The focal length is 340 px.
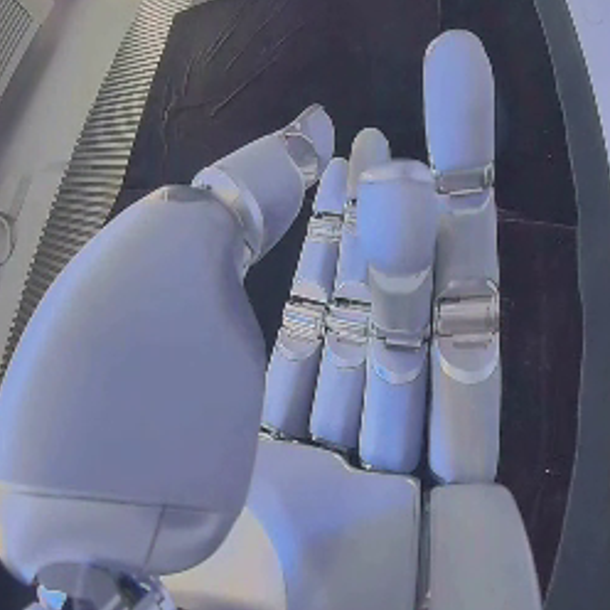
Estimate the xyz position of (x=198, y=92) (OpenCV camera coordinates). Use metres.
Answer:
(-0.356, -0.584, 0.998)

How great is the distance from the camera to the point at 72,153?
1.155m

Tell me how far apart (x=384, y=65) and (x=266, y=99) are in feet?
1.155

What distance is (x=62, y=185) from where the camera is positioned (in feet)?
3.692

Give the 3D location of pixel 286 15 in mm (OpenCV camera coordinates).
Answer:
(-36, -782, 957)

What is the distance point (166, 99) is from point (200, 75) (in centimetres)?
15.4

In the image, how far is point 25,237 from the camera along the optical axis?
1.073 meters

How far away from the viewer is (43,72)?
1.315m

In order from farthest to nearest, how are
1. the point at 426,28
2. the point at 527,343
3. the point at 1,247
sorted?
the point at 1,247
the point at 426,28
the point at 527,343

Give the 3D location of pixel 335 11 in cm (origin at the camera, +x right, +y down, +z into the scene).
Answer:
(12.7, -74.3, 89.9)

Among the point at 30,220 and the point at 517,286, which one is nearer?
the point at 517,286

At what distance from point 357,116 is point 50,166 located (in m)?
1.349

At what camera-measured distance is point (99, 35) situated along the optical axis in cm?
135.4

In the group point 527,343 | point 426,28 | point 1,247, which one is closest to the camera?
point 527,343

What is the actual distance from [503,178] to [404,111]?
0.273 m

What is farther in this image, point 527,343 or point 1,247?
point 1,247

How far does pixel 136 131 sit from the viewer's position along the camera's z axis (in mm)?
1054

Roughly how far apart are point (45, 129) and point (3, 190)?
1.125 feet

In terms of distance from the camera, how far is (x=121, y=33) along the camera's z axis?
4.288 ft

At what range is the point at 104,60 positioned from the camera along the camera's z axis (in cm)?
128.2

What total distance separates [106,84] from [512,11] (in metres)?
1.633

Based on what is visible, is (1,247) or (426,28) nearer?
(426,28)

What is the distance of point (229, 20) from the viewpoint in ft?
3.417
